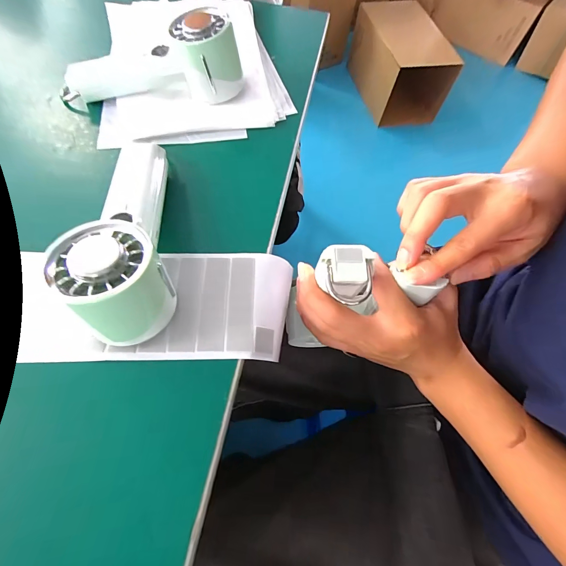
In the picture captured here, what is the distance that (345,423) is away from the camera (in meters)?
0.44

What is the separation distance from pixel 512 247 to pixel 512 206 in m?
0.04

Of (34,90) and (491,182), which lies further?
(34,90)

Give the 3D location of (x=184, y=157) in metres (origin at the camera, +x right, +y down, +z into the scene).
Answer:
(-0.099, -0.126, 0.308)

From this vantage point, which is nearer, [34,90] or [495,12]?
[34,90]

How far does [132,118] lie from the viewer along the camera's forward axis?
1.049ft

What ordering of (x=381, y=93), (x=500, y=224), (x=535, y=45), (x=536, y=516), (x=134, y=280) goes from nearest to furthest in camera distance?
(x=134, y=280) → (x=500, y=224) → (x=536, y=516) → (x=381, y=93) → (x=535, y=45)

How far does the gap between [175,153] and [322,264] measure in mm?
197

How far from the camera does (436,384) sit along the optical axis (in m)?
0.28

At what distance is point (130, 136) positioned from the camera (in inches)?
12.29

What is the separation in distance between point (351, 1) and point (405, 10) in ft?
0.81

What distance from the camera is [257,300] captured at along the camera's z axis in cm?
27.6

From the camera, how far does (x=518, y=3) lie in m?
1.51

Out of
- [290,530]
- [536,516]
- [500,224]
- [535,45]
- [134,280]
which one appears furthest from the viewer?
[535,45]

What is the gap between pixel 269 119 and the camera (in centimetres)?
33.4

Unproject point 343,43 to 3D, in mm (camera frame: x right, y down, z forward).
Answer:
(311, -1236, 1586)

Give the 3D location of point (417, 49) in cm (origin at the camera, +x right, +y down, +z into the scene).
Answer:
(53.9, -93.6, 123.4)

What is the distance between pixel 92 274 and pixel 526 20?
2.27 metres

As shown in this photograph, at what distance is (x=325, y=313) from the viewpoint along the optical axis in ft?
0.78

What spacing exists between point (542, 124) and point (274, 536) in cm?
47.3

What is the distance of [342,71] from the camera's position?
1652 millimetres

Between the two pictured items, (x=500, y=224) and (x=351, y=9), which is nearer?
(x=500, y=224)

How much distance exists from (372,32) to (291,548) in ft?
5.26
